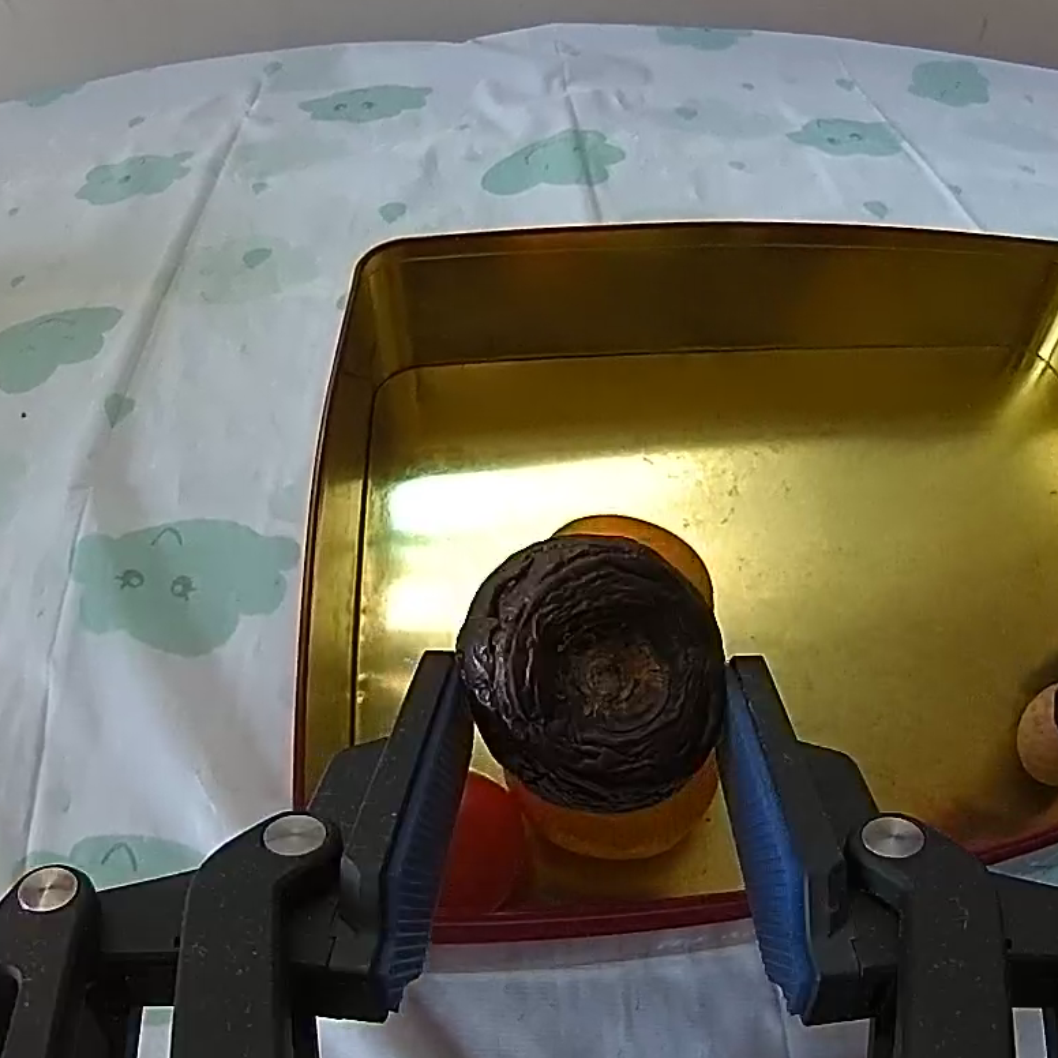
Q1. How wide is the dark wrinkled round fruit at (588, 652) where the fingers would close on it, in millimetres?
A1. 35 millimetres

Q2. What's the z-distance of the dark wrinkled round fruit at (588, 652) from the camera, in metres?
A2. 0.109 metres

